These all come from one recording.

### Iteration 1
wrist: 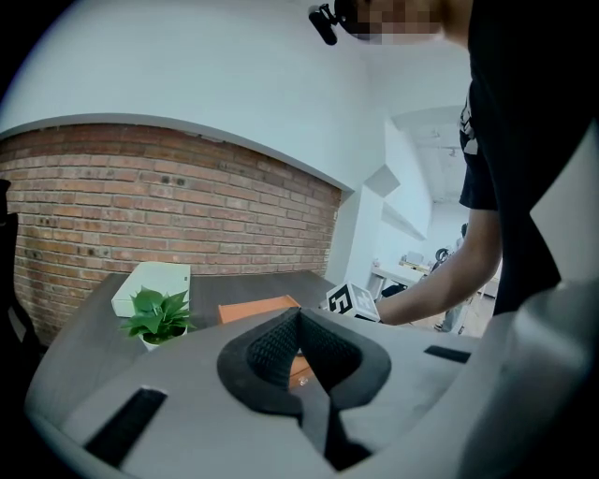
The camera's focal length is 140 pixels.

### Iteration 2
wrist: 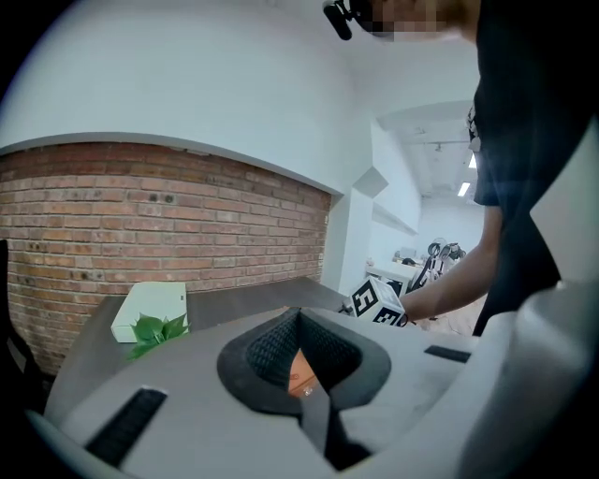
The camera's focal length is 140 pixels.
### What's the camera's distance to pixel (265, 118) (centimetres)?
58.3

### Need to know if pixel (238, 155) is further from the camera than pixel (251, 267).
No.

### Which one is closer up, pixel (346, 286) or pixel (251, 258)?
pixel (251, 258)

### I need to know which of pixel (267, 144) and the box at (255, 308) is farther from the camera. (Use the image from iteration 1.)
pixel (267, 144)

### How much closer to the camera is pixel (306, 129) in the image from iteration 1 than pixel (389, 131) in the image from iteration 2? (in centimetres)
115.2

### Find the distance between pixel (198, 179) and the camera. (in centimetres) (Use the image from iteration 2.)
55.9

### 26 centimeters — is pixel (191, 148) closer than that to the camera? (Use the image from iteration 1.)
No.

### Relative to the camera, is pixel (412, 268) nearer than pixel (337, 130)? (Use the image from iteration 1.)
No.

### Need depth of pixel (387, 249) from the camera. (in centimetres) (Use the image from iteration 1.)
207.4

